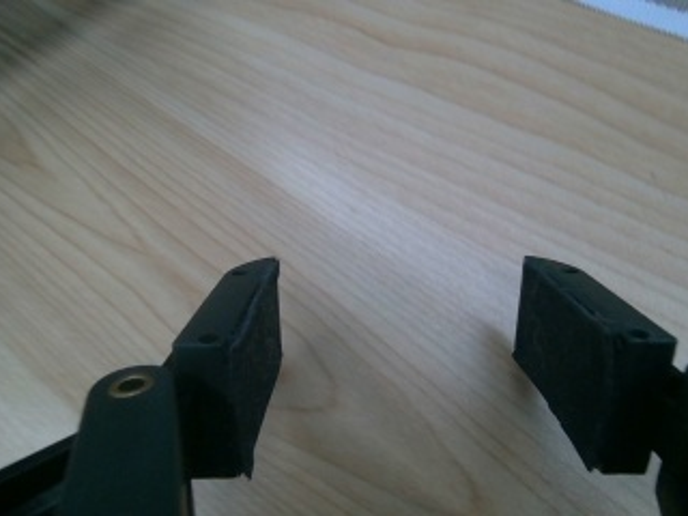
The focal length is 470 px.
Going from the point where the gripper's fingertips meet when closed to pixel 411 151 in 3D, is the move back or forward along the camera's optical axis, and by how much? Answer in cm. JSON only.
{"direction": "forward", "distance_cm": 3.0}

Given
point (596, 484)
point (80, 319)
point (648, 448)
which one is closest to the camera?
point (648, 448)

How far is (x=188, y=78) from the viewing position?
0.163 m

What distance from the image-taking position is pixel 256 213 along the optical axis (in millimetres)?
134

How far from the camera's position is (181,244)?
0.131 meters

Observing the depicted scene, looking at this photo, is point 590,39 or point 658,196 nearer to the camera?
point 658,196

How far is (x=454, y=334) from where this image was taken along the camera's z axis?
0.114m

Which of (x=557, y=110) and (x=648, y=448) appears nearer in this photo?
(x=648, y=448)

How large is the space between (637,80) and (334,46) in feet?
0.339

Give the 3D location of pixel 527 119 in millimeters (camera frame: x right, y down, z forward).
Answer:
(58, -44, 145)

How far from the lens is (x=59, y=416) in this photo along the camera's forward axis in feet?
0.365

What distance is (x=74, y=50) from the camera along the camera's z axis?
174 millimetres

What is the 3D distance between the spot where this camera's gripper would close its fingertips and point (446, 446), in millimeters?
38

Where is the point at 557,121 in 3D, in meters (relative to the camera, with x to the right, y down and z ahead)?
(0.067, -0.043, 0.144)

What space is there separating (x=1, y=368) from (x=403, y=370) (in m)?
0.099

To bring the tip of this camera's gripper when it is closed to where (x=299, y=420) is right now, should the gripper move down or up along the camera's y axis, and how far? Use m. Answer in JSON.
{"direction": "down", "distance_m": 0.031}

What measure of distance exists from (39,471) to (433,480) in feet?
0.237

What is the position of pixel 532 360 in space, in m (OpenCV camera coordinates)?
(0.039, 0.021, 0.095)

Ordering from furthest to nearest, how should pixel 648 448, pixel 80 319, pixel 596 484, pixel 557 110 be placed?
pixel 557 110 → pixel 80 319 → pixel 596 484 → pixel 648 448

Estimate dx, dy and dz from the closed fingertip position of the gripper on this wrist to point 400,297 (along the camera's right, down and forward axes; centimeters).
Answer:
(0.2, 0.4, 0.8)

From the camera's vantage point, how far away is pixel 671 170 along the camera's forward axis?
0.133m

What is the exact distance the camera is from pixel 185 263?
12.8 cm

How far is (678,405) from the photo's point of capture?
0.062 m

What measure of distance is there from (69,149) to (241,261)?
7.3cm

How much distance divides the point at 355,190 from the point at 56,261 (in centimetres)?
8.5

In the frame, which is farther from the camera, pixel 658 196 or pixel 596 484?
pixel 658 196
